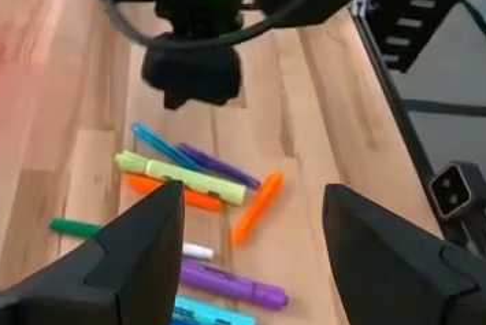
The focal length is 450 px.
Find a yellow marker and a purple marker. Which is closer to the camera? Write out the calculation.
Yellow marker: pixel (132, 163), depth ≈ 40.6 cm
Purple marker: pixel (206, 277), depth ≈ 35.0 cm
Comparison: 35.0 < 40.6
Answer: purple marker
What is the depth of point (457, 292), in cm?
5.9
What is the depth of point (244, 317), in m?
0.336
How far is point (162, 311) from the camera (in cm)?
8.2
